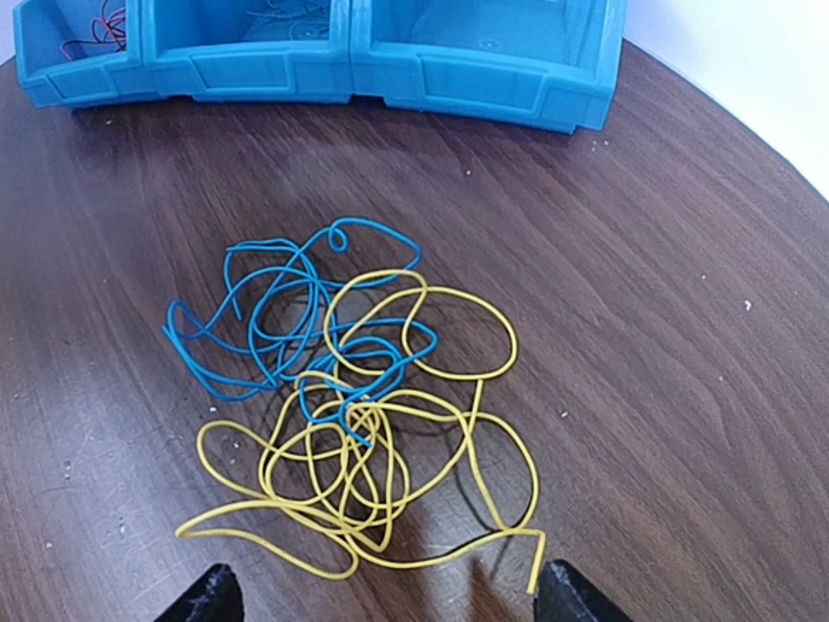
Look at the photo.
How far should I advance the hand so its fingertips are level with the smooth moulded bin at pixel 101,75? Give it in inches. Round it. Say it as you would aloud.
Eleven inches

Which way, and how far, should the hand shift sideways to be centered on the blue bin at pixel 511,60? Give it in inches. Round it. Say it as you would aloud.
Three inches to the right

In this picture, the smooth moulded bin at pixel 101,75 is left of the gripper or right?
Left

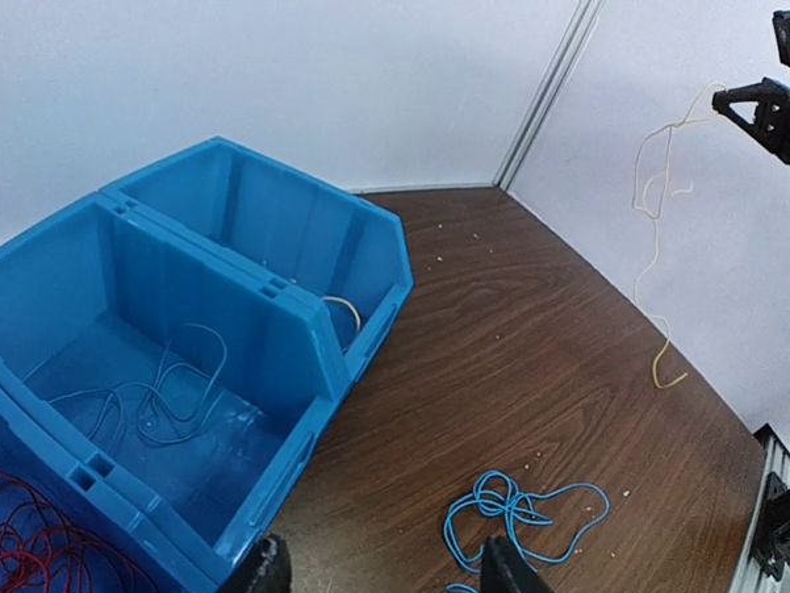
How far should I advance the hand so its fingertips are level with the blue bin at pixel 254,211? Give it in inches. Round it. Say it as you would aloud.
Fourteen inches

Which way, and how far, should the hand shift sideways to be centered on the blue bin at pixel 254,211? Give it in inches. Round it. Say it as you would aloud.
Five inches to the left

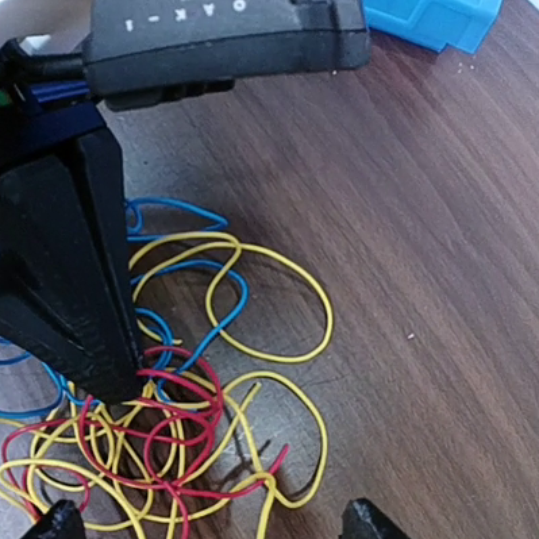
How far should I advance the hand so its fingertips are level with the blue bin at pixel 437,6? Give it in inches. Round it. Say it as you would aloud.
Seven inches

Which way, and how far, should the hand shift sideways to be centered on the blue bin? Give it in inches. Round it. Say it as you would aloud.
Five inches to the right

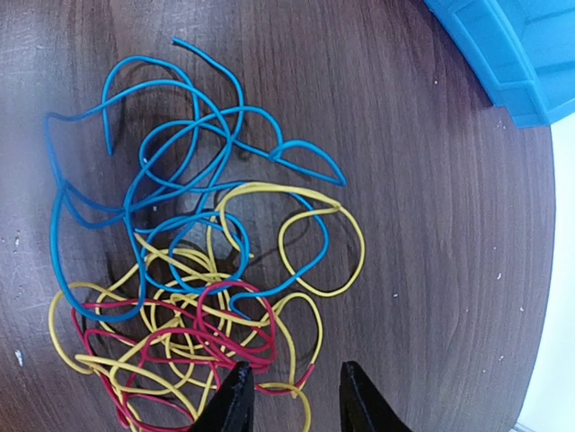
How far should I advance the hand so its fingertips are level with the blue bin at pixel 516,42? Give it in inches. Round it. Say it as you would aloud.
Five inches

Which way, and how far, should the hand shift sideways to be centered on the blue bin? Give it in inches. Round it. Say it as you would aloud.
Six inches to the right

